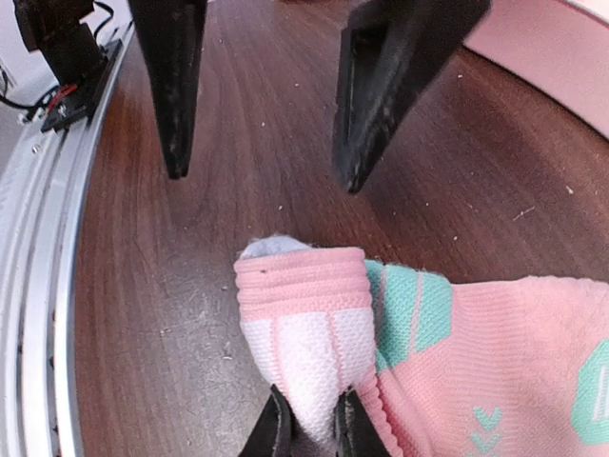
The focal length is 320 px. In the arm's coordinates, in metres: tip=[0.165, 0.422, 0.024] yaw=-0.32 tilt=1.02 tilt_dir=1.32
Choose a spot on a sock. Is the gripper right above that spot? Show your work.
Sock: at (491, 368)
Going straight down, the gripper lands at: (320, 402)
Error right in the picture ≈ 0.065 m
Error up in the picture ≈ 0.005 m
Picture right, in the arm's axes = (cos(yaw), sin(yaw)) = (cos(-0.32), sin(-0.32)) = (0.949, -0.315)
Picture up, in the arm's axes = (-sin(yaw), cos(yaw)) = (0.315, 0.949)
Move = error right × picture right + error up × picture up = 0.065 × (0.949, -0.315) + 0.005 × (0.315, 0.949) = (0.063, -0.016) m
Target = tip + move = (0.165, 0.422) + (0.063, -0.016) = (0.228, 0.406) m
Distance to move = √(0.063² + (-0.016)²) = 0.065 m
Lined up (within 0.02 m)? 0.065 ≥ 0.02, so no
